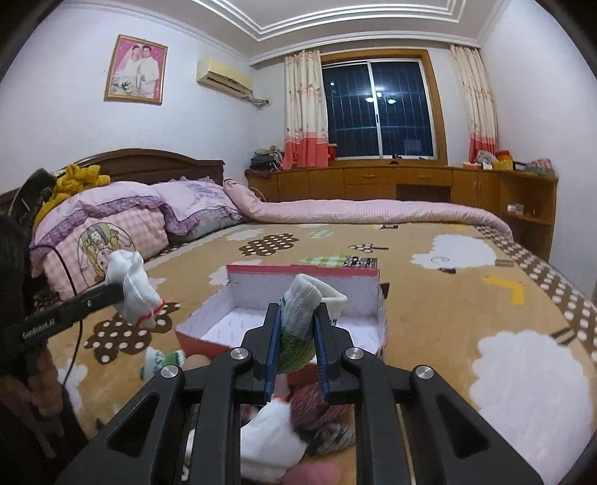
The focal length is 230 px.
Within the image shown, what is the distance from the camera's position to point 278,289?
0.39 meters

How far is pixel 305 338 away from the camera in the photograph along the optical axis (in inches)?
4.26

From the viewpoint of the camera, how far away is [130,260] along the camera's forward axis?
171 millimetres

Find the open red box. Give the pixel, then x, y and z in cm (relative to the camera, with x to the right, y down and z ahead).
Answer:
(249, 316), at (-9.1, 11.8, 40.0)

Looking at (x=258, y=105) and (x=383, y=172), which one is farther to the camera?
(x=258, y=105)

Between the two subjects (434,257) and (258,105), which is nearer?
(434,257)

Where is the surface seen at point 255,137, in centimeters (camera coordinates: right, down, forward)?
(-56.9, -149.1, 273.2)

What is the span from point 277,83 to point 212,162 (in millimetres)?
1605

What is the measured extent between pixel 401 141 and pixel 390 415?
2956 mm

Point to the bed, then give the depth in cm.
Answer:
(466, 299), 34.5 cm

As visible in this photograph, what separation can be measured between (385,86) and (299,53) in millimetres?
1173

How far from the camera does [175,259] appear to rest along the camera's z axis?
815 mm

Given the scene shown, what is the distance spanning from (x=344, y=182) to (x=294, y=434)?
2.32 meters

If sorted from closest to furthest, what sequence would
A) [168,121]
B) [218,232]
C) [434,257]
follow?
[434,257] < [218,232] < [168,121]

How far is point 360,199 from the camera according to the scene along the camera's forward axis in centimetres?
223.4

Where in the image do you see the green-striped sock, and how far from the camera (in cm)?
(302, 313), 10.8 cm

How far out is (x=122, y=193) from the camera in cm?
72.2

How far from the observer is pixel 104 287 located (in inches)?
5.83

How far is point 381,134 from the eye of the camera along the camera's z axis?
242.5cm

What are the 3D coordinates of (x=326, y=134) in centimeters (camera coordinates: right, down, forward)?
(32.2, -135.5, 241.8)
